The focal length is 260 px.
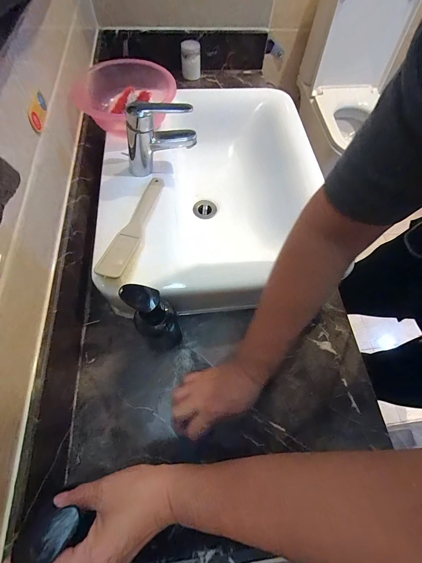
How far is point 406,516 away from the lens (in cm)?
18.2

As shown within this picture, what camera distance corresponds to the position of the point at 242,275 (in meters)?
0.431

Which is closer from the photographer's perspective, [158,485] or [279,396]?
[158,485]

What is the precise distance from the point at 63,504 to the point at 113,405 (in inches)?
6.32

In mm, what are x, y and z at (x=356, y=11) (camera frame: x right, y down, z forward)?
(575, -1064, 1010)

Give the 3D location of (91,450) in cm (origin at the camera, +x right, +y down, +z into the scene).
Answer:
(-17.9, 25.5, 38.5)

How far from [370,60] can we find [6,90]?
4.809 feet

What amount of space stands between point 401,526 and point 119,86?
82.9 cm

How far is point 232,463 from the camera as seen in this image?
0.260 metres

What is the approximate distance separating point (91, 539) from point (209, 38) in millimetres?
1109

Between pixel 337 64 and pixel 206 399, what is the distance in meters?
1.505

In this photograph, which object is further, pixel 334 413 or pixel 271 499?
pixel 334 413

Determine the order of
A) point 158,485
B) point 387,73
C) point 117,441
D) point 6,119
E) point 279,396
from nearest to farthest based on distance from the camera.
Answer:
point 158,485 → point 6,119 → point 117,441 → point 279,396 → point 387,73

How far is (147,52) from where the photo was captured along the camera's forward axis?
2.593 feet

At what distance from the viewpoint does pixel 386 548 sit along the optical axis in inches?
6.90

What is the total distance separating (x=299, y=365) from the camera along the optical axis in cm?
45.2

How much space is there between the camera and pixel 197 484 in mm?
243

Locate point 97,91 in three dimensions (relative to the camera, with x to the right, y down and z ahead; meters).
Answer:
(-0.257, -0.430, 0.579)

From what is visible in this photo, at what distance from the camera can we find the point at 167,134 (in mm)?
454

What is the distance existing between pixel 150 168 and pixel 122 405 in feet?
1.417

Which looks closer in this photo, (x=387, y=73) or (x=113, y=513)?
(x=113, y=513)

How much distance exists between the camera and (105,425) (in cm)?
40.2

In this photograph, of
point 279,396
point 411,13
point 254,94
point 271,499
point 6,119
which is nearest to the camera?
point 271,499
